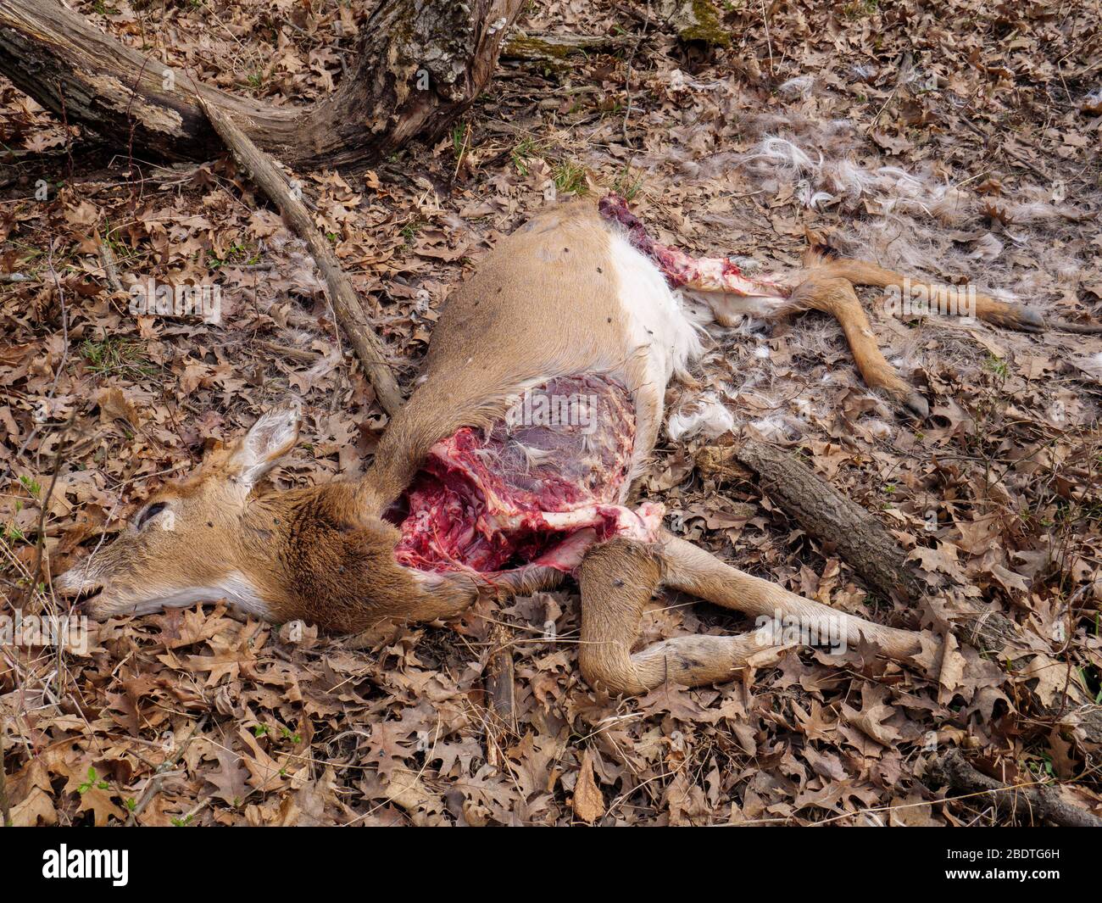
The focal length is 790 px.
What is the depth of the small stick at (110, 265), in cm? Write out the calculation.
Opposite edges: (100, 239), (118, 292)
Real size ~ 35.2 cm
Size in the image = sqrt((118 - 100)**2 + (292 - 239)**2) = 56 px
Depth = focal length * real size / size in the image = 790 * 35.2 / 56 = 496.6 cm
